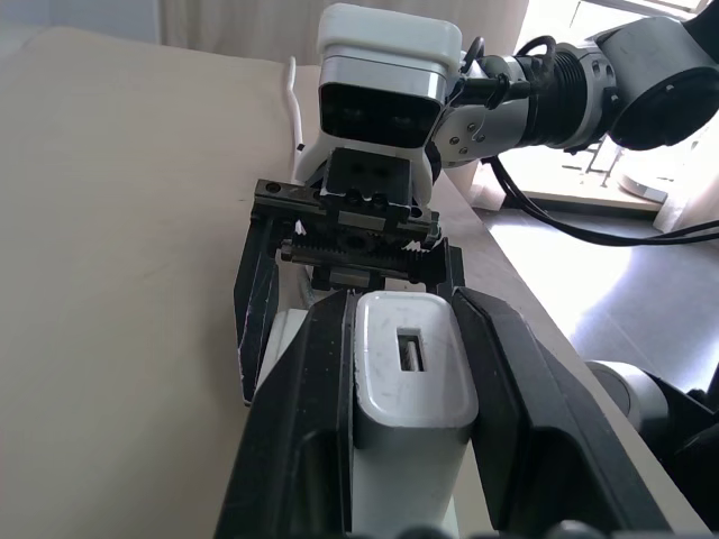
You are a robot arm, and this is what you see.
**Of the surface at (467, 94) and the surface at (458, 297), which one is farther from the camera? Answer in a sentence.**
Measured from the camera, the farther of the surface at (458, 297) and the surface at (467, 94) is the surface at (467, 94).

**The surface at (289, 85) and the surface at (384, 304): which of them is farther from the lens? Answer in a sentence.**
Looking at the surface at (289, 85) and the surface at (384, 304), the one further back is the surface at (289, 85).

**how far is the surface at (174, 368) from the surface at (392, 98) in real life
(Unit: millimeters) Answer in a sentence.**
distance from the surface at (392, 98) to the surface at (174, 368) is roughly 129 mm

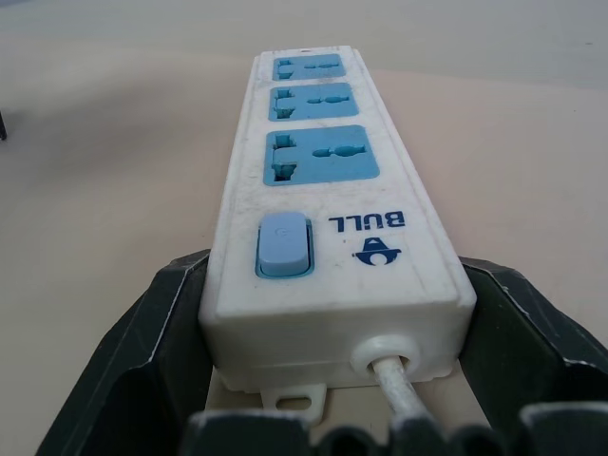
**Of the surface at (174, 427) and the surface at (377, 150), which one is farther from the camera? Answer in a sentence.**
Measured from the camera, the farther of the surface at (377, 150) and the surface at (174, 427) is the surface at (377, 150).

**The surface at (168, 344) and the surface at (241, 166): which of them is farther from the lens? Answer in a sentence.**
Looking at the surface at (168, 344) and the surface at (241, 166), the one further back is the surface at (241, 166).

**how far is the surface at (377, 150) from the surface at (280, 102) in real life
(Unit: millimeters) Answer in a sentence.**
distance from the surface at (280, 102) to the surface at (377, 150) is roughly 51 mm

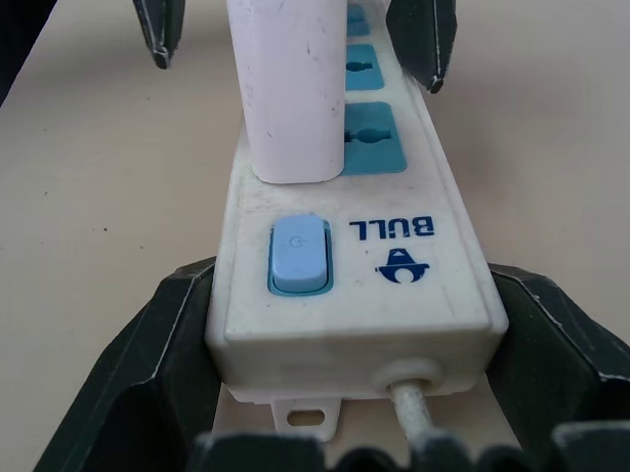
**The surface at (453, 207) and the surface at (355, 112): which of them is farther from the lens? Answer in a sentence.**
Looking at the surface at (453, 207) and the surface at (355, 112), the one further back is the surface at (355, 112).

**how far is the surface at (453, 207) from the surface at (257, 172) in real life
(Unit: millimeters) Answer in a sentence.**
distance from the surface at (257, 172) to the surface at (453, 207) is roughly 45 mm

